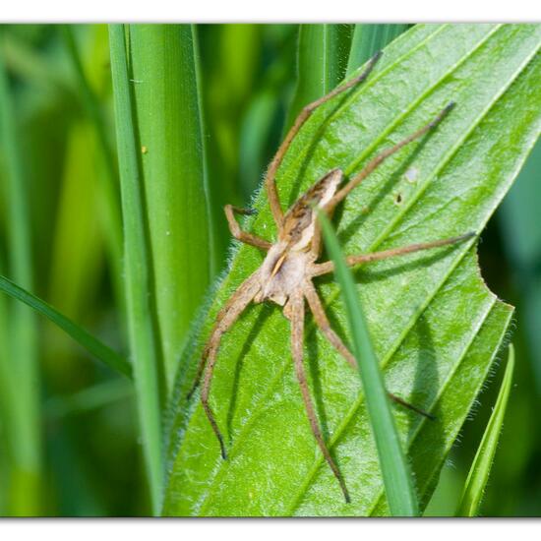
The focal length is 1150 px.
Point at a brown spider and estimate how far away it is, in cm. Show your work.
Position in the image: (302, 266)
Edge pixels: (223, 454), (373, 57)
Apparent size = sqrt((373 - 223)**2 + (454 - 57)**2) = 424 px
True size ~ 3.7 cm
Distance from the camera = focal length * true size / apparent size = 1150 * 3.7 / 424 = 10.0 cm
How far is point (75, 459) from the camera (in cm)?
12.8
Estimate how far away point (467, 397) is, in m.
0.093
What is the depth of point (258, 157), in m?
0.122
